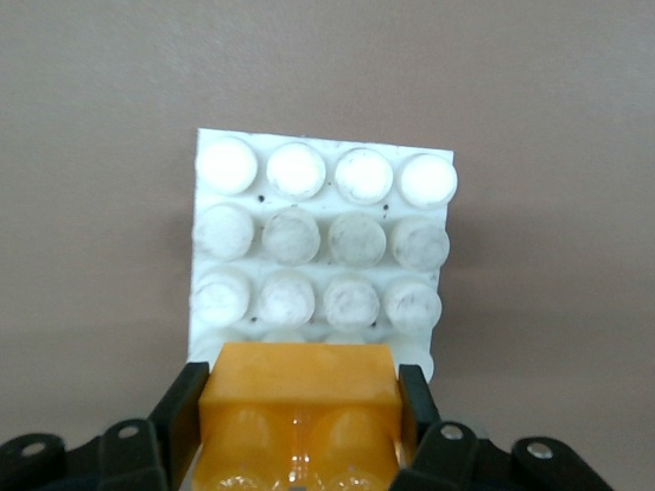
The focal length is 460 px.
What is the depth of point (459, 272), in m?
0.254
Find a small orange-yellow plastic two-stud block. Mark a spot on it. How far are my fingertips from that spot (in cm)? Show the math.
Where the fingertips would meet: pixel (303, 385), depth ≈ 16.4 cm
Small orange-yellow plastic two-stud block: pixel (300, 416), depth ≈ 14.2 cm
Ahead = object depth - fingertip depth = 14.2 - 16.4 = -2.2 cm
Right of the fingertips ≈ 0.1 cm
Down from the fingertips ≈ 0.1 cm
Straight-line distance = √(ahead² + right² + down²) = √((-2.2)² + 0.1² + 0.1²) = 2.2 cm
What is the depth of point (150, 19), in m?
0.216
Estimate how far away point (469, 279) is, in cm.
25.5
